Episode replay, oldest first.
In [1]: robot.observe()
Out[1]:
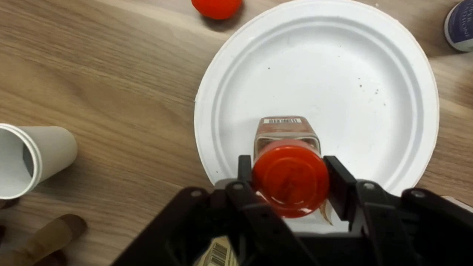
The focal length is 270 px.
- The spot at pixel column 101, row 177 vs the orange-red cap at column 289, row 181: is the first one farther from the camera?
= Yes
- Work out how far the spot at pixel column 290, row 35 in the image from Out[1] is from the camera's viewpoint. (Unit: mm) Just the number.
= 248
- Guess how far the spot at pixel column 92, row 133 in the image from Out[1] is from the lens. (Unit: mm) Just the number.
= 281
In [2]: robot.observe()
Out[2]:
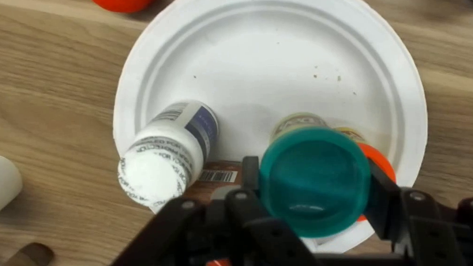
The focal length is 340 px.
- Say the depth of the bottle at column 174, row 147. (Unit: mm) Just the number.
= 193
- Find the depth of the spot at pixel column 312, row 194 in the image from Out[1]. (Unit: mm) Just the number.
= 151
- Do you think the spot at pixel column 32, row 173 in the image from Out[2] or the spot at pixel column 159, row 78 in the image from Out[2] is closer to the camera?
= spot at pixel column 159, row 78 in the image from Out[2]
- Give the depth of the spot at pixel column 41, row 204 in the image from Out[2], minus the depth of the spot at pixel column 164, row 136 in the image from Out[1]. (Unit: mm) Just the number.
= 48
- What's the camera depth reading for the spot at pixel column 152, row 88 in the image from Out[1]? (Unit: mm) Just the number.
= 272
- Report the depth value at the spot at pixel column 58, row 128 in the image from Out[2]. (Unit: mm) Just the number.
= 293
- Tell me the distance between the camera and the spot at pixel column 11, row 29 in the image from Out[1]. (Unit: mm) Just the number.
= 272
